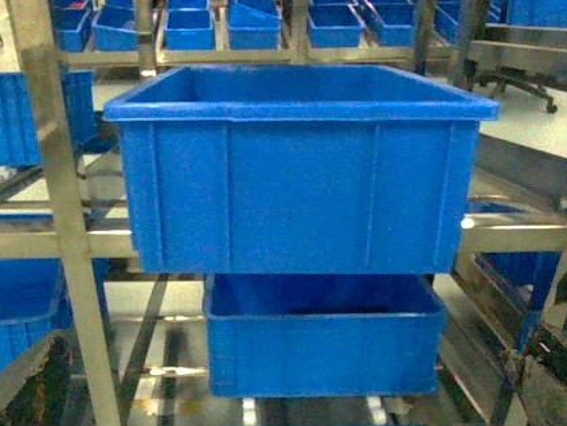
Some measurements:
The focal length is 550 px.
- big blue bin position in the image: (300, 176)
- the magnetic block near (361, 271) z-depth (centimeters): Not in this picture
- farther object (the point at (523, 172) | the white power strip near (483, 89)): Not in frame
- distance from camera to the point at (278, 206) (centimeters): 52.1
